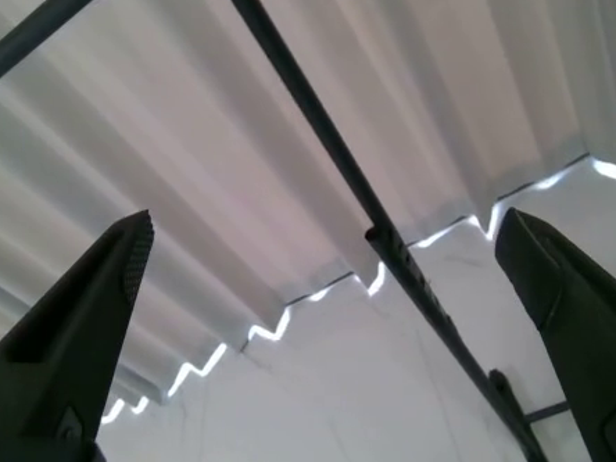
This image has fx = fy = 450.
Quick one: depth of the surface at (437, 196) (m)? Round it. roughly 1.42 m
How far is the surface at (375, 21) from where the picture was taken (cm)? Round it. roughly 106 cm
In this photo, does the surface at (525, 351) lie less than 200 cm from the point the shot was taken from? yep
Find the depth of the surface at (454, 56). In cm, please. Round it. roughly 115 cm
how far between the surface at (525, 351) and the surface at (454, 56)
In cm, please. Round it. roughly 75 cm
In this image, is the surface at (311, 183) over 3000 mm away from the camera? nope
